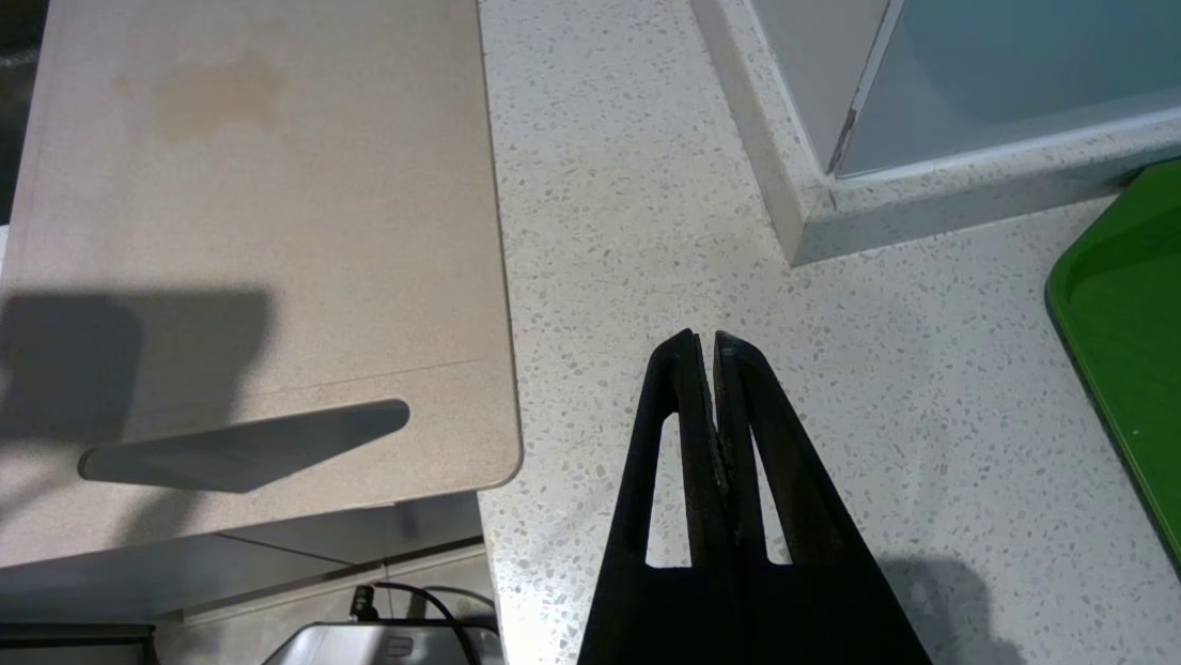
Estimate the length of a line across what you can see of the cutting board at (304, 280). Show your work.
Physical size ≈ 27.4 cm
Edge pixels: (1, 280), (504, 280)
Size in the image = 504 − 1 = 503 px
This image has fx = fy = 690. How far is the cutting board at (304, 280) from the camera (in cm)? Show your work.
Depth = focal length × physical size ÷ size in the image = 690 × 27.4 ÷ 503 = 37.6 cm
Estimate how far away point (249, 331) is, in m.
0.365
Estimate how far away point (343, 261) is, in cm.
37.6
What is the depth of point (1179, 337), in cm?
36.0
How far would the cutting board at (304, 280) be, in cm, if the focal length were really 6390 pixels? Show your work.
Depth = focal length × physical size ÷ size in the image = 6390 × 27.4 ÷ 503 = 348.1 cm
